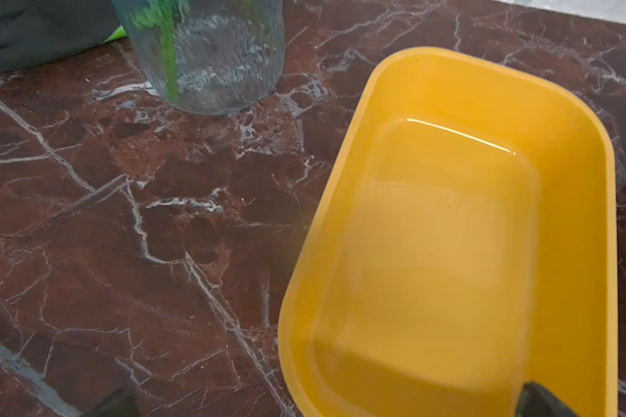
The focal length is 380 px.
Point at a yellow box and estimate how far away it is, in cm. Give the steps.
Pixel: (607, 264)
Edges: (312, 220), (617, 336)
Span in pixels = sqrt((617 - 312)^2 + (336 - 220)^2) = 326 px
Physical span ≈ 16.6 cm
Distance from the camera = focal length * physical span / span in pixels = 380 * 16.6 / 326 = 19.3 cm
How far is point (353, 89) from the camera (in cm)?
34.4
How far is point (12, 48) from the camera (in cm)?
31.8
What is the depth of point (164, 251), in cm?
26.6
